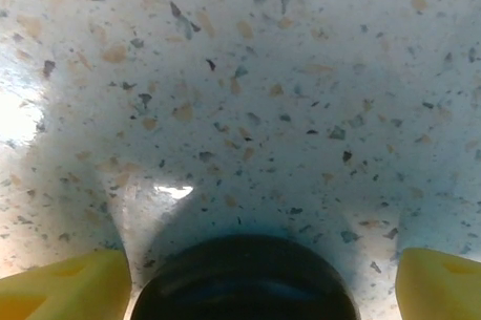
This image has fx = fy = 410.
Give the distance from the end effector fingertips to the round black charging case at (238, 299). The gap is 0.018m.
